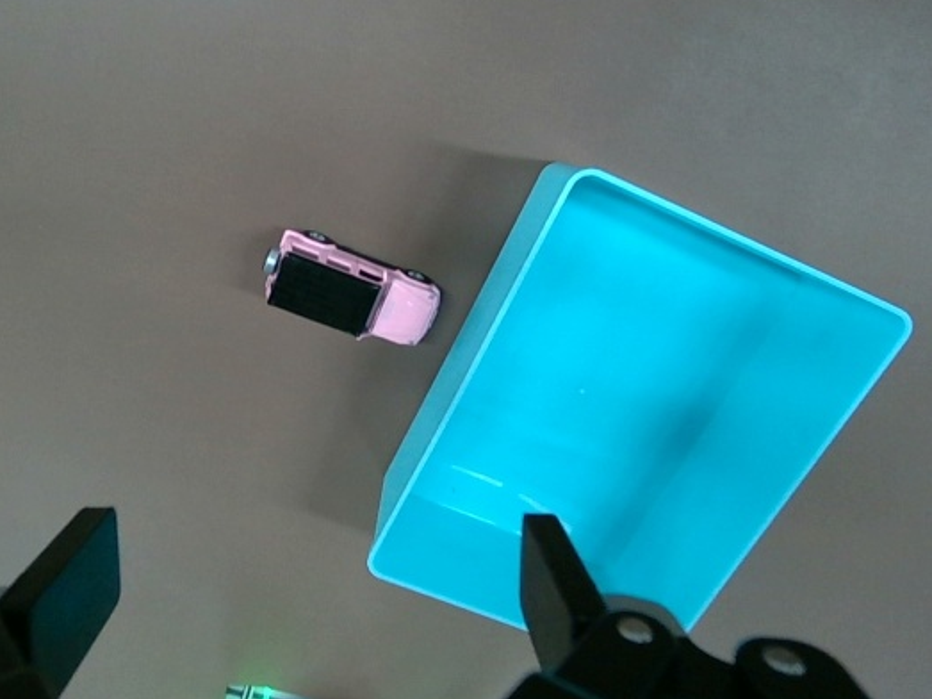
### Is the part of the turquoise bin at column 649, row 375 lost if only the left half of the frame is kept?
yes

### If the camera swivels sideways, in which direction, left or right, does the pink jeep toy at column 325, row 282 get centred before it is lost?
left

